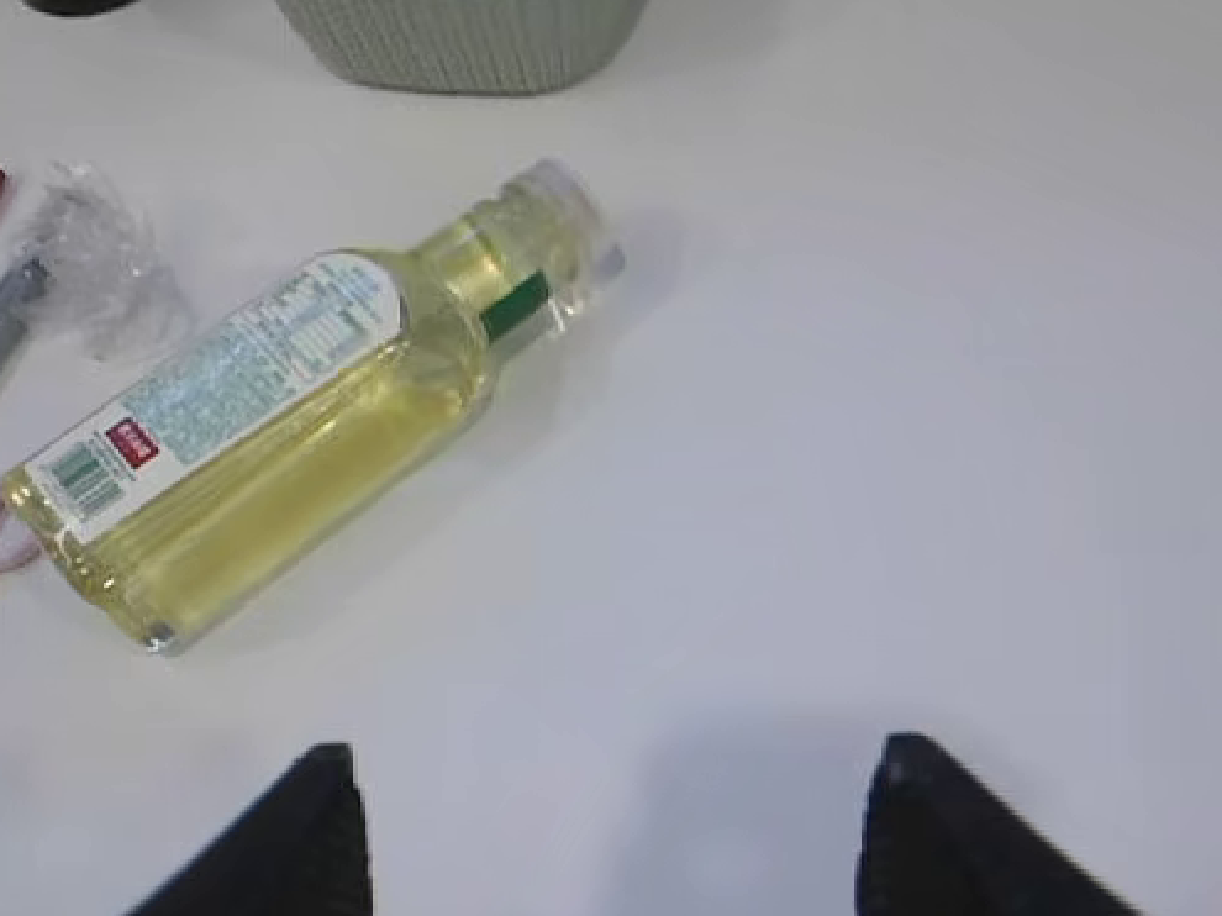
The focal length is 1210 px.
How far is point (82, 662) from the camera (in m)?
0.391
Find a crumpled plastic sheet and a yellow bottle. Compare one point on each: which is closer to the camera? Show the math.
Crumpled plastic sheet: pixel (104, 250), depth ≈ 44.8 cm
Yellow bottle: pixel (307, 416), depth ≈ 35.8 cm
Depths: 35.8 < 44.8
Closer to the camera: yellow bottle
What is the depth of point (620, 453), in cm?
40.7
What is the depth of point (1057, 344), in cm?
40.8
